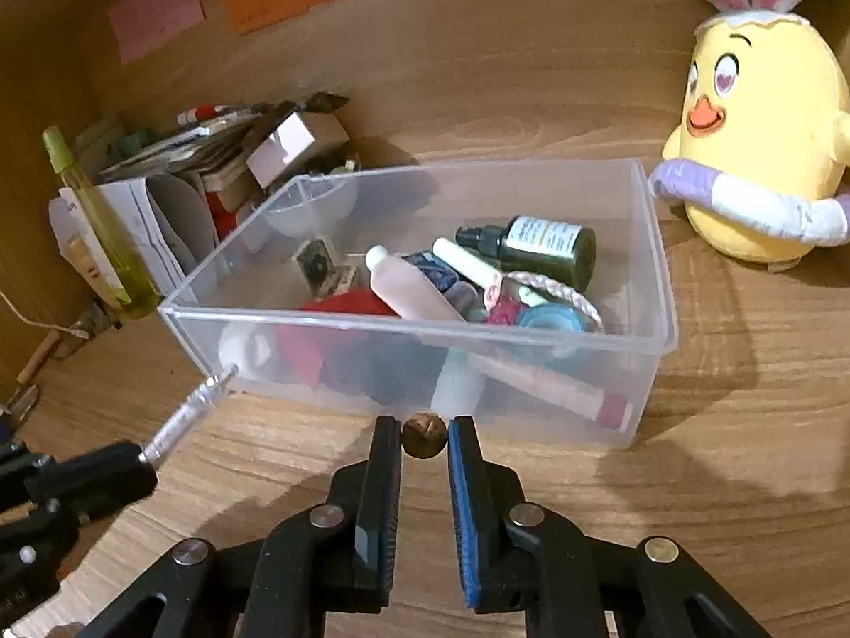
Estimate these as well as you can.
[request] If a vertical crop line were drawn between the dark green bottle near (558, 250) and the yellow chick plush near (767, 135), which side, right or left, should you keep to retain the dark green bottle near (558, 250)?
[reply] Left.
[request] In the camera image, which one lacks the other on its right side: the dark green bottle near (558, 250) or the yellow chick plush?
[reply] The yellow chick plush.
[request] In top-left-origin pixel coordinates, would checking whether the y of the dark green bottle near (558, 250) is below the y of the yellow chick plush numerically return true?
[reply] No.
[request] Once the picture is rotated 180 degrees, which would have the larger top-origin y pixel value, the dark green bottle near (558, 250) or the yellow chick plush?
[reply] The yellow chick plush.
